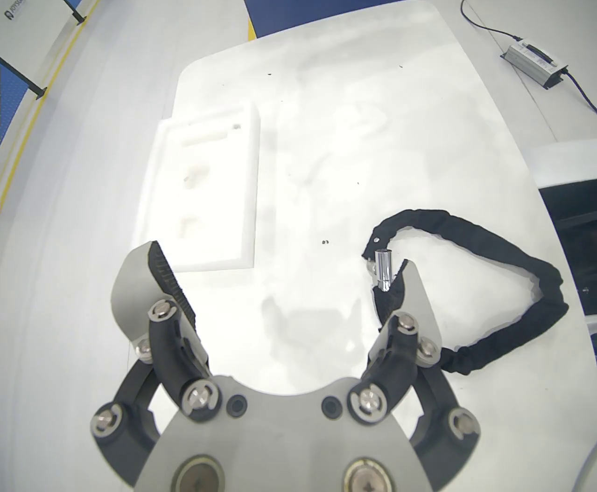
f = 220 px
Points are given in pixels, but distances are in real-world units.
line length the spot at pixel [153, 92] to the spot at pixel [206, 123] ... 1749 mm.
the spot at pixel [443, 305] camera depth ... 270 mm.
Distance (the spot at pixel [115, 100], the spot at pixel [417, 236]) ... 2431 mm.
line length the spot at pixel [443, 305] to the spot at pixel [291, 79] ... 482 mm.
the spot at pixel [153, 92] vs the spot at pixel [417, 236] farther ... The spot at pixel [153, 92].
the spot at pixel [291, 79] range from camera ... 444 mm.
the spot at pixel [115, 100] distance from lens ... 1654 mm.
